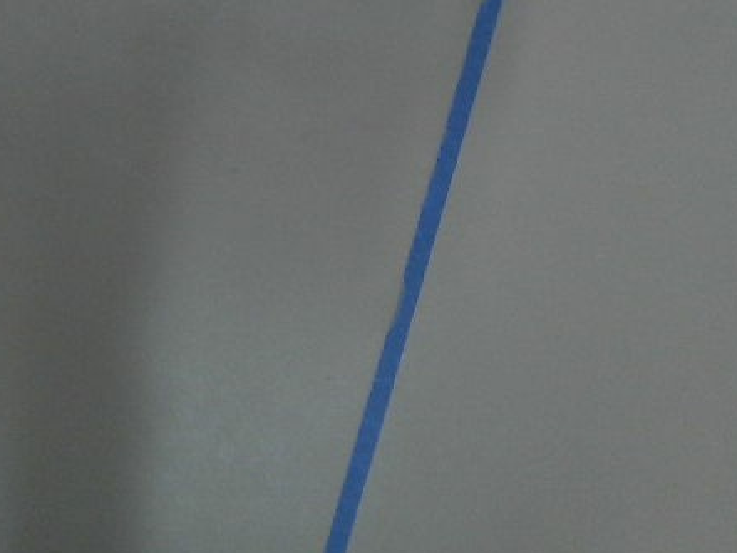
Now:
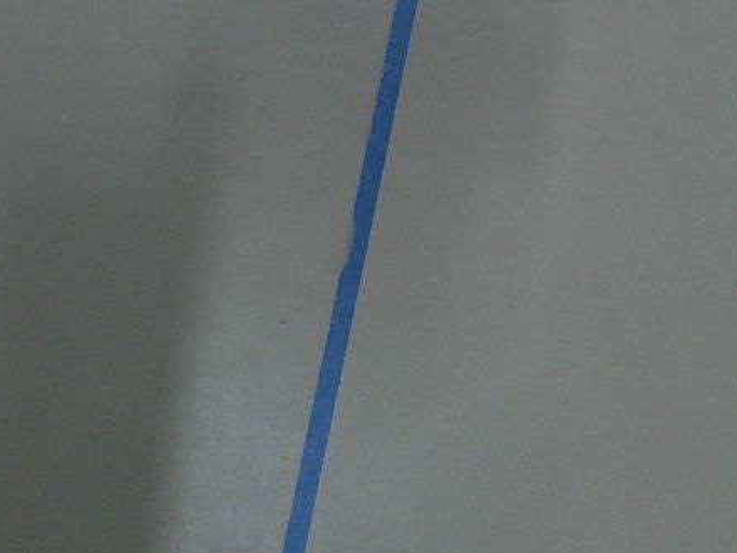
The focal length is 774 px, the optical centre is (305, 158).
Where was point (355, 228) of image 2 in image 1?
[406, 290]
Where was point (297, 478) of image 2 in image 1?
[331, 529]
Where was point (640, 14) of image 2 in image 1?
[695, 97]
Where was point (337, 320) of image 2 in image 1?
[381, 379]
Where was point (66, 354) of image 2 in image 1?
[111, 400]
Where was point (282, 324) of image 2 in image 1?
[327, 380]
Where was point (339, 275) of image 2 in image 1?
[386, 335]
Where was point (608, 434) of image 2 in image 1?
[629, 498]
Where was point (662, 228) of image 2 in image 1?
[697, 306]
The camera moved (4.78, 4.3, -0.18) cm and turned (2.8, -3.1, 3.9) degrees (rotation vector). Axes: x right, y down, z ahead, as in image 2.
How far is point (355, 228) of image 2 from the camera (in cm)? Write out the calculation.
Match in image 1: (406, 290)
Lens distortion: small
With the camera's turn undone = (406, 290) rotated by (-2.8, 3.1, -3.9) degrees = (460, 322)
Disparity in x = 460 - 355 = 105 px
Pixels from centre = 460 - 305 = 155 px
Depth = (focal length * move right - pixels from centre * move ahead) / disparity = (774 * 4.78 - 155 * (-0.18)) / 105 = (3699.72 - (-27.9)) / 105 = 3727.62 / 105 = 35.5 cm
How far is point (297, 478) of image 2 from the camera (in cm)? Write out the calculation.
Match in image 1: (331, 529)
Lens distortion: small
With the camera's turn undone = (331, 529) rotated by (-2.8, 3.1, -3.9) degrees = (401, 574)
Disparity in x = 401 - 297 = 104 px
Pixels from centre = 401 - 305 = 96 px
Depth = (focal length * move right - pixels from centre * move ahead) / disparity = (774 * 4.78 - 96 * (-0.18)) / 104 = (3699.72 - (-17.28)) / 104 = 3717 / 104 = 35.7 cm
